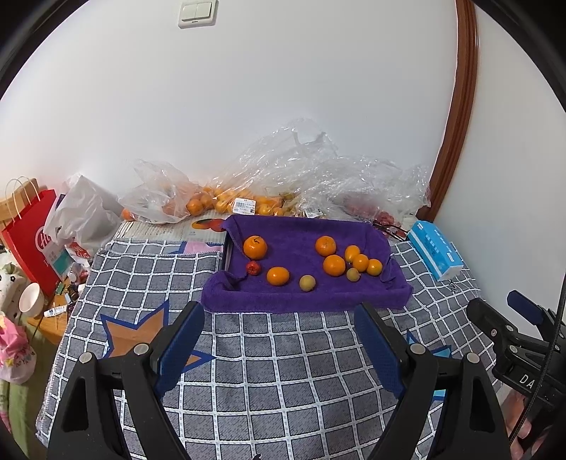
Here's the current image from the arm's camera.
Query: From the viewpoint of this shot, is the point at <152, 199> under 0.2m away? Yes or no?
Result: No
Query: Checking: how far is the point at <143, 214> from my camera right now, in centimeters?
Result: About 35.5cm
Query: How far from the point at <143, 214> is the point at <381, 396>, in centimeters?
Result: About 49.5cm
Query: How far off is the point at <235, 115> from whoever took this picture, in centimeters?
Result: About 44.6cm
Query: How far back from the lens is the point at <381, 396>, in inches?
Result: About 8.6in
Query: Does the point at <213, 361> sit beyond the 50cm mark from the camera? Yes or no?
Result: No
